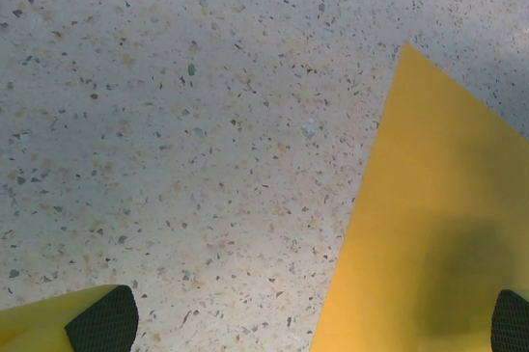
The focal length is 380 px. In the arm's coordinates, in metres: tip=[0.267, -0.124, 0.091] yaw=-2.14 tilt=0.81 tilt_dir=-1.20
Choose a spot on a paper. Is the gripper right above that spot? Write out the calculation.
Paper: pixel (451, 226)
Spot straight below the gripper: (215, 271)
Error right in the picture ≈ 0.152 m
Error up in the picture ≈ 0.020 m
Picture right, in the arm's axes = (cos(yaw), sin(yaw)) = (cos(-2.14), sin(-2.14)) = (-0.539, -0.842)
Picture up, in the arm's axes = (-sin(yaw), cos(yaw)) = (0.842, -0.539)
Move = error right * picture right + error up * picture up = 0.152 * (-0.539, -0.842) + 0.020 * (0.842, -0.539) = (-0.065, -0.139) m
New position = tip + move = (0.267, -0.124) + (-0.065, -0.139) = (0.202, -0.263) m
Length of the move = sqrt((-0.065)^2 + (-0.139)^2) = 0.153 m
Lined up (within 0.02 m)? 0.153 >= 0.02, so no
